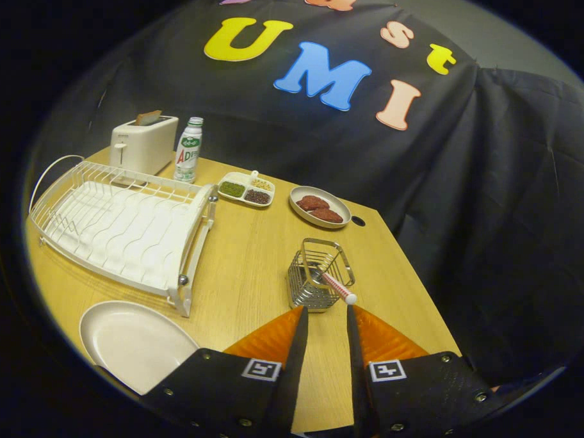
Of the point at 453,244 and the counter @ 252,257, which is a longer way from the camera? point at 453,244
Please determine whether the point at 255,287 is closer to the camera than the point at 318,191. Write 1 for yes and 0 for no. 1
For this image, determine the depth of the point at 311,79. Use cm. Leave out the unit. 65.3
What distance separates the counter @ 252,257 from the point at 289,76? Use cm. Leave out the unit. 76.3
